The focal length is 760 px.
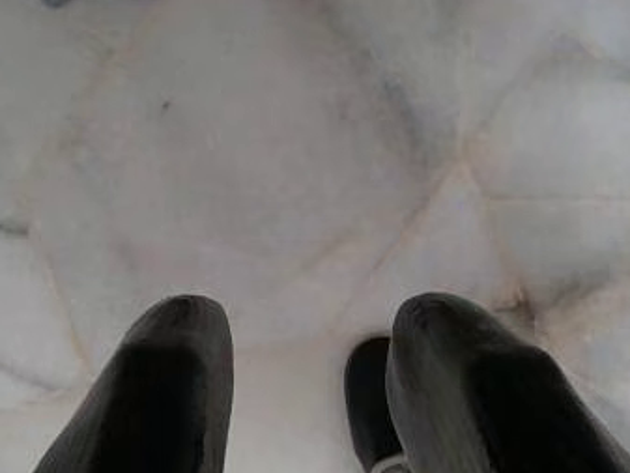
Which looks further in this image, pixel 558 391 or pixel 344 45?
pixel 344 45

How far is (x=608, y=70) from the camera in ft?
2.300

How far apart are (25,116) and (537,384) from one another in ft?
2.371

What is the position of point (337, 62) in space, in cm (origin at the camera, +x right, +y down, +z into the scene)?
(1.9, -15.9, 70.8)

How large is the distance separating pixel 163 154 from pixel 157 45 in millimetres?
105

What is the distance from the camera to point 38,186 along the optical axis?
70.6 cm

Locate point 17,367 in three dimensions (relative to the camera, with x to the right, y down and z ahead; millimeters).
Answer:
(-278, 122, 685)

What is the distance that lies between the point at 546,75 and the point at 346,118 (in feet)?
0.596

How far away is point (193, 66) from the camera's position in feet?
2.342

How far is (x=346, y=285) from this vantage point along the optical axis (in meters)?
0.681

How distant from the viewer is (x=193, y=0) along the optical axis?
0.722 meters

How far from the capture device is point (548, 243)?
681 millimetres

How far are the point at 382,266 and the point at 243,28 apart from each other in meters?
0.257

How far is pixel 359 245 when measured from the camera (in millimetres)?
685

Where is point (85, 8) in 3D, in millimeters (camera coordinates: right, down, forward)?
(-223, -220, 726)

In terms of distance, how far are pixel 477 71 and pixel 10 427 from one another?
0.538 metres

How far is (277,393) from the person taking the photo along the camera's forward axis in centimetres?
67.0

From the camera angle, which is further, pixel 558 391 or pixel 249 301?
pixel 249 301

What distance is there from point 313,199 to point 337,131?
0.215 feet

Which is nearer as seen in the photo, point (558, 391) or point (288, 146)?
point (558, 391)

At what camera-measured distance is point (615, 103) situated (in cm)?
69.7
